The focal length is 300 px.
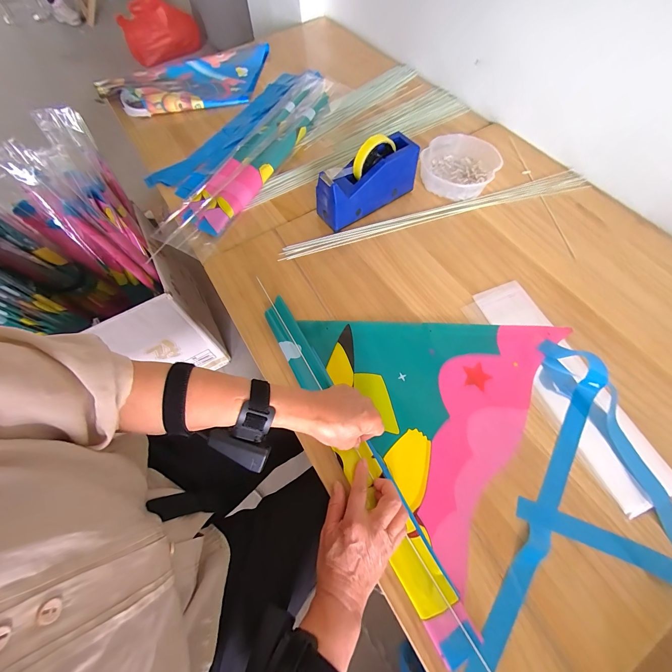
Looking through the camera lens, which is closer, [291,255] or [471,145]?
[291,255]

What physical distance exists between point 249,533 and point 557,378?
50.5cm

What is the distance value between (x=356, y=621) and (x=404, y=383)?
0.281 m

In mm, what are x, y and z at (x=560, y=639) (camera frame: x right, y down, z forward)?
(247, 334, 329)

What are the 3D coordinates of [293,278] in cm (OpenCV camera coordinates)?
(-7.8, -10.6, 55.3)

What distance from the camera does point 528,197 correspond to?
62.0 cm

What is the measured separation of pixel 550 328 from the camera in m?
0.483

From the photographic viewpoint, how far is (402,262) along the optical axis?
568mm

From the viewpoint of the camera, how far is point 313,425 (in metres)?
0.335

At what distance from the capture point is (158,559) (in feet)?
0.814

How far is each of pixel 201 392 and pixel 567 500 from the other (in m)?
0.473

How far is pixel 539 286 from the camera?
20.94 inches

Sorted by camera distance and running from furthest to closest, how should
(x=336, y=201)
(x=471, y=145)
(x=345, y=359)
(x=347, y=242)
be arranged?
(x=471, y=145)
(x=347, y=242)
(x=336, y=201)
(x=345, y=359)

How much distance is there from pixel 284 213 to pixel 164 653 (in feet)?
2.091

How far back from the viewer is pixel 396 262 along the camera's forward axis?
567 millimetres

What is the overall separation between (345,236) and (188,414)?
0.432 m

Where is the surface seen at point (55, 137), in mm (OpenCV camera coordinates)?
(-655, -464, 698)

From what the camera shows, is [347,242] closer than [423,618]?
No

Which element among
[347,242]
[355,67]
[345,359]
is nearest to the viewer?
[345,359]

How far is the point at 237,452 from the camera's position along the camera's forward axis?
33.8 centimetres

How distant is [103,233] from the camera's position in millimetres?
604

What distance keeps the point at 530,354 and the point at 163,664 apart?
541 mm

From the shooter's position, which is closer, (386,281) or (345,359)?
(345,359)
